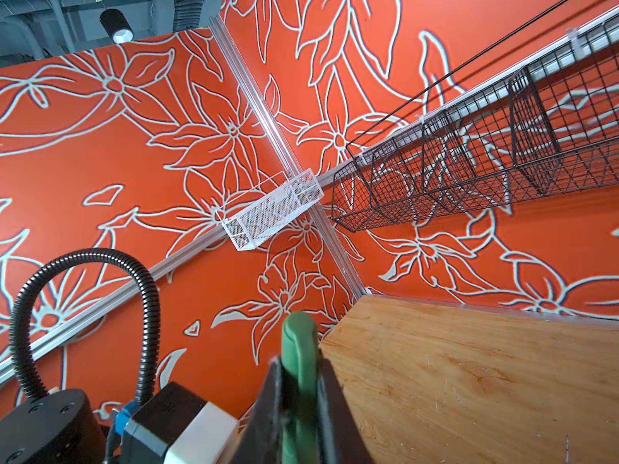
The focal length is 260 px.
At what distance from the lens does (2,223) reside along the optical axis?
1.643ft

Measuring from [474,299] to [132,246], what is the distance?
813 millimetres

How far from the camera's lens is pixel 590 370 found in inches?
15.27

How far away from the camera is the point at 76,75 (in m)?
0.587

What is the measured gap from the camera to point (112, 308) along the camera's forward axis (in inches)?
22.23

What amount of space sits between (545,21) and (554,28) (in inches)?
0.50

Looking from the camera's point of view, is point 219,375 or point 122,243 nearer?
point 122,243

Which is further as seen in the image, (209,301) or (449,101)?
(209,301)

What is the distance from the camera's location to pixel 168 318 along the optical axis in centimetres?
63.3

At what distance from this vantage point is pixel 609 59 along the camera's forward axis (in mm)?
308

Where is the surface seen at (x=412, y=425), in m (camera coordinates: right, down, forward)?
(0.171, 0.301, 0.448)

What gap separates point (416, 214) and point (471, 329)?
0.248 meters

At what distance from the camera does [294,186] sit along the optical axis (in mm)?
684

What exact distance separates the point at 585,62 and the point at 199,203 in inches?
29.59

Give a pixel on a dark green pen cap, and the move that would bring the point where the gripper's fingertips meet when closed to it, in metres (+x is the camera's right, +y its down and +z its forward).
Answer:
[300,333], offset (0.001, -0.016, -0.008)

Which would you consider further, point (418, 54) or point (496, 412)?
point (418, 54)

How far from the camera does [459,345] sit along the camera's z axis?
53.0 centimetres

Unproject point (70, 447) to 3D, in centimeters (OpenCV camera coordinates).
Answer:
(-13.9, 11.7, 14.9)
